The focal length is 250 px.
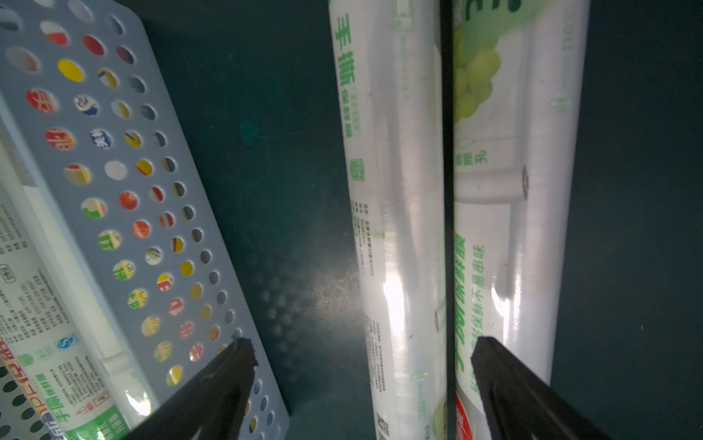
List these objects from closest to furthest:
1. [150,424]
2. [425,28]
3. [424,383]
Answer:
[150,424] < [425,28] < [424,383]

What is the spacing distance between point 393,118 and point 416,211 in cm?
3.7

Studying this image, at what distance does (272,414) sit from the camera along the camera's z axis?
0.654 feet

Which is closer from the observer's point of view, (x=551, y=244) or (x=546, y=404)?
(x=546, y=404)

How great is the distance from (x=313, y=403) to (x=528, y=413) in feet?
0.63

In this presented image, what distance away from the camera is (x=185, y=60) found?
6.25 inches

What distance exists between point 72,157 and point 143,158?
0.03 meters

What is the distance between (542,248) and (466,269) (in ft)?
0.10

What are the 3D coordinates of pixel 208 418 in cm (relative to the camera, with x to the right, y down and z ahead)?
(-4.5, 5.7, 7.5)

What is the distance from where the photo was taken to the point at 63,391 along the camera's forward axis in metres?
0.19

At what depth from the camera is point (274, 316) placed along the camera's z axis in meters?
0.20

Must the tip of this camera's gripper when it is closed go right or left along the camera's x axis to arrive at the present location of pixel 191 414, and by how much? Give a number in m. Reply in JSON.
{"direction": "left", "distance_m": 0.047}

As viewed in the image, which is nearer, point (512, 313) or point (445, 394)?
point (512, 313)

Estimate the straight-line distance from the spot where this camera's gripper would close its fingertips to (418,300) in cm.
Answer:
3.8

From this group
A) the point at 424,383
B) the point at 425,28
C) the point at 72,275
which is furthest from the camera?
the point at 72,275

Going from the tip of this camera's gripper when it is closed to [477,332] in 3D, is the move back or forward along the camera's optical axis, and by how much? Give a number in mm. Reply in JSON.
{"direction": "forward", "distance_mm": 26}

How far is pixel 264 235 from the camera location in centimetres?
18.1

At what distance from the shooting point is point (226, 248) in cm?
18.9

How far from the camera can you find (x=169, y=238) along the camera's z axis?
0.466ft

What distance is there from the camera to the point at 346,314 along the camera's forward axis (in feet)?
0.61

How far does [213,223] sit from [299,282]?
73 millimetres

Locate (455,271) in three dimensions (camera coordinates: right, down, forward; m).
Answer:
(0.053, 0.027, 0.131)

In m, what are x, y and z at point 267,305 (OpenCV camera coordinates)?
(-0.070, 0.066, 0.196)

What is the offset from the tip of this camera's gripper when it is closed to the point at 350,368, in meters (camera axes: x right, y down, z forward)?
(-0.005, 0.063, 0.103)

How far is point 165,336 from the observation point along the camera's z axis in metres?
0.13

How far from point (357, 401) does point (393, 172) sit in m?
0.19

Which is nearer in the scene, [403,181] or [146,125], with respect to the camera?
[403,181]
